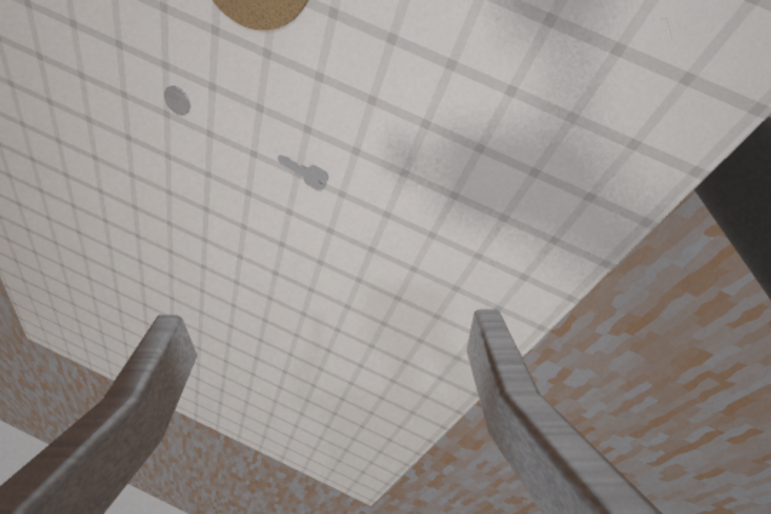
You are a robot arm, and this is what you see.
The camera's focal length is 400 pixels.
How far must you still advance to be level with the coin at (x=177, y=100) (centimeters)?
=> 26.9 centimeters
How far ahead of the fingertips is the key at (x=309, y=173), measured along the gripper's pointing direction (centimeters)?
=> 23.4 centimeters
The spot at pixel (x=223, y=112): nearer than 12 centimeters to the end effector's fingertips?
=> No
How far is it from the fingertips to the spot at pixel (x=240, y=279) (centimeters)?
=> 36.0 centimeters
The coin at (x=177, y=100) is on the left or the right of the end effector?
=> Left
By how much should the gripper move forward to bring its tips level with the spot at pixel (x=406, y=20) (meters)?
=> 0.215 meters
